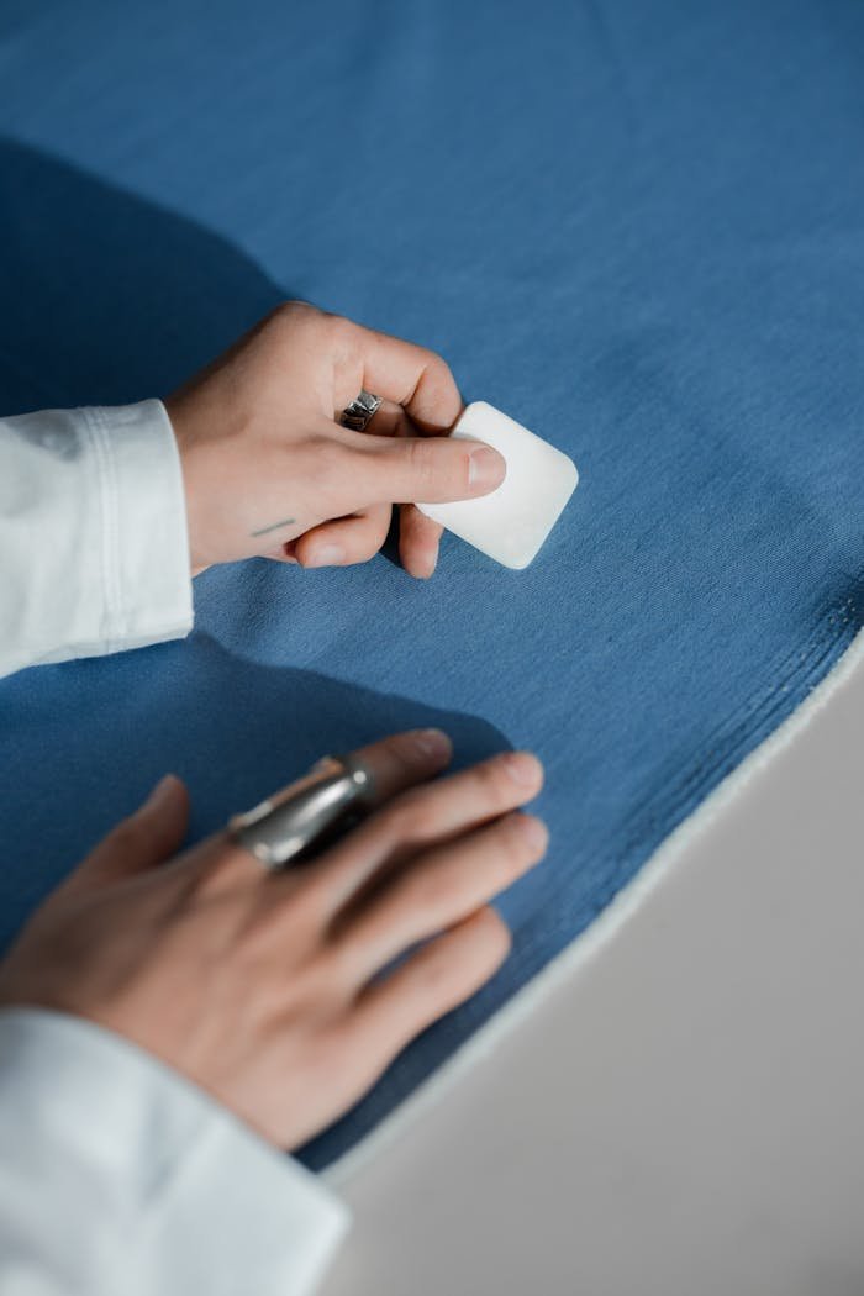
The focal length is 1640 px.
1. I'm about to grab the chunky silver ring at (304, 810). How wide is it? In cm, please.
Around 2.0 centimeters
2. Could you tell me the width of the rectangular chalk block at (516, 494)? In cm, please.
Around 5.7 centimeters
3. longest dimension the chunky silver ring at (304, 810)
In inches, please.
Around 1.9 inches
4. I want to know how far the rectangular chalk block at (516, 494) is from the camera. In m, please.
Around 0.643 meters
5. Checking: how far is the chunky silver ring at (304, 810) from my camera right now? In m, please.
Around 0.543 meters
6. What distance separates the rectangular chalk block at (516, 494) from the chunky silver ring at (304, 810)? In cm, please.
Around 16.9 centimeters
